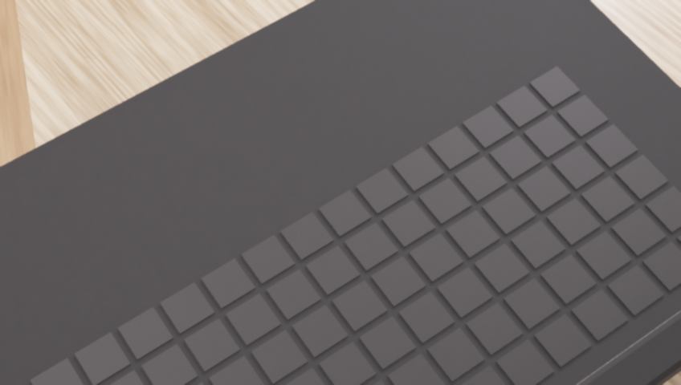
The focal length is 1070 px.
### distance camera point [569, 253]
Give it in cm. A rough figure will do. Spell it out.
Forty-four centimetres

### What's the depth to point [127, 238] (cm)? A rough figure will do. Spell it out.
Forty-four centimetres

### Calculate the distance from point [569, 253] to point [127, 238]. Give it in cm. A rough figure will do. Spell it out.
Eighteen centimetres

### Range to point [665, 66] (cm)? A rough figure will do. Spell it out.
Fifty centimetres

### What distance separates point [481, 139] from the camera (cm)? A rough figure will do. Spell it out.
Forty-six centimetres

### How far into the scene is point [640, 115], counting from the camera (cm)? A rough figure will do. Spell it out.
Forty-seven centimetres

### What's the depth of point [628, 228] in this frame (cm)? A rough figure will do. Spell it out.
Forty-four centimetres

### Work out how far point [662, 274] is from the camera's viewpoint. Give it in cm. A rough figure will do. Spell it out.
Forty-three centimetres

